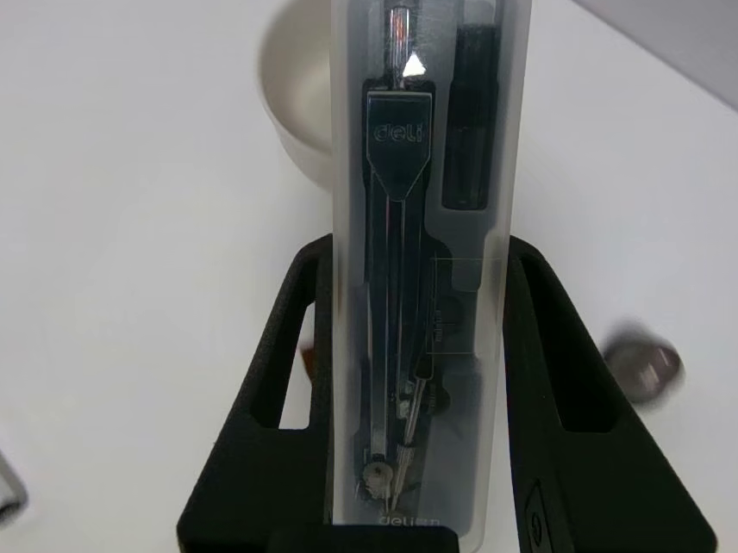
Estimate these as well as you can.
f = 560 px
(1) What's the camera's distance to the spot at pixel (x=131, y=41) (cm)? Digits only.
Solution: 36.6
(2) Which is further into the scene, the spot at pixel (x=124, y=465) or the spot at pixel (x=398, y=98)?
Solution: spot at pixel (x=124, y=465)
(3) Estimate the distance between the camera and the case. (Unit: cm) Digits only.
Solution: 12.5
